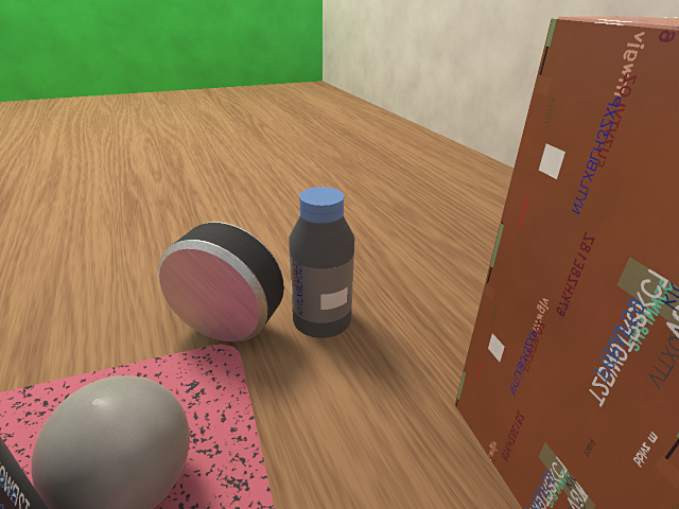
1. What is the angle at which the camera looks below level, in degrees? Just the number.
32
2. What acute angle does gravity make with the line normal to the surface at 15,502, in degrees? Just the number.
90
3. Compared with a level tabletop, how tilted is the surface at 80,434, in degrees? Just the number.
23
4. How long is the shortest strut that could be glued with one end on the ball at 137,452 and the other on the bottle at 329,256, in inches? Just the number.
4.3
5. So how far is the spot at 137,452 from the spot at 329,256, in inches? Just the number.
6.1
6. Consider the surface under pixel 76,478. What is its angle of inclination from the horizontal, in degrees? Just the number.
51
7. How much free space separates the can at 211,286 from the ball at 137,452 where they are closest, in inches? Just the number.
2.9
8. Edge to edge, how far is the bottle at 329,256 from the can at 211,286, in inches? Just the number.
0.3
